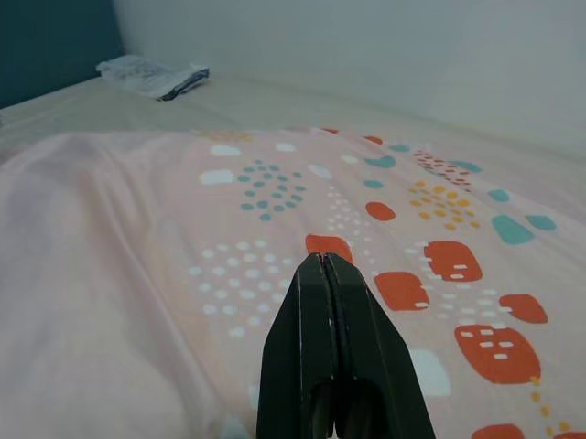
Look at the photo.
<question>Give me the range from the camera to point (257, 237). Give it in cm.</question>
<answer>24.3 centimetres.</answer>
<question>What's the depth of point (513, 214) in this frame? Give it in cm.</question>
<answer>30.0 centimetres.</answer>
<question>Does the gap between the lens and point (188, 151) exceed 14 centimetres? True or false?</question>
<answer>True.</answer>
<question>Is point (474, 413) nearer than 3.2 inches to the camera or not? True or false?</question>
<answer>False.</answer>
